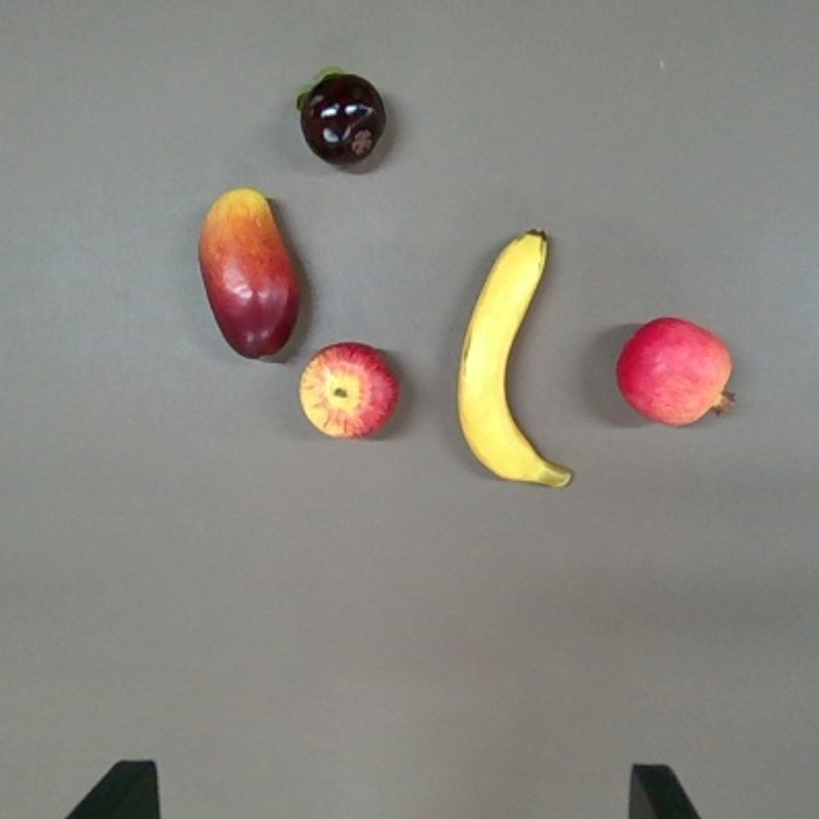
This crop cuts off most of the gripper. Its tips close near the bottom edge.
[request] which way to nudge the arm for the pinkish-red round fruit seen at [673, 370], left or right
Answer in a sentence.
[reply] From the hand's current position, the pinkish-red round fruit seen at [673, 370] is to the right.
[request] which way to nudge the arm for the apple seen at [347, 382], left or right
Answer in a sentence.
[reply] From the hand's current position, the apple seen at [347, 382] is to the left.
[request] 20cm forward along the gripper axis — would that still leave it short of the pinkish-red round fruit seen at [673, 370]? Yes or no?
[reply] Yes.
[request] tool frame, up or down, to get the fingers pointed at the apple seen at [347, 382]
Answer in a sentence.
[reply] In gripper coordinates, the vertical direction toward the apple seen at [347, 382] is up.
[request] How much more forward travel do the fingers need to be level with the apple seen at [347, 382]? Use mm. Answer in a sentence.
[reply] Along where the gripper points, the separation between its tips and the apple seen at [347, 382] is 419mm.
